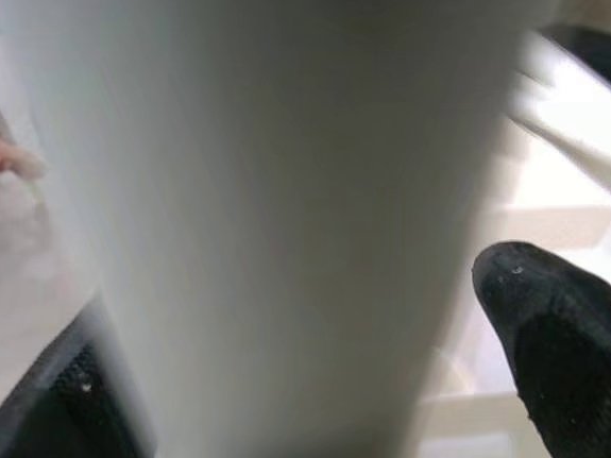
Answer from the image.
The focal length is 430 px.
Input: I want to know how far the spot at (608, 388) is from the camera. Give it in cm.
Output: It's 6.0 cm away.
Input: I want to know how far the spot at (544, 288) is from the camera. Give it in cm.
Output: It's 7.1 cm away.
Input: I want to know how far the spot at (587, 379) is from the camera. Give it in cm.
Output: It's 6.3 cm away.
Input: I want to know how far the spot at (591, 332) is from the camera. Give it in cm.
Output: It's 6.1 cm away.
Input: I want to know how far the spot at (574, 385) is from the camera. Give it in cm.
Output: It's 6.5 cm away.
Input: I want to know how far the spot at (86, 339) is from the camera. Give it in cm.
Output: It's 6.4 cm away.
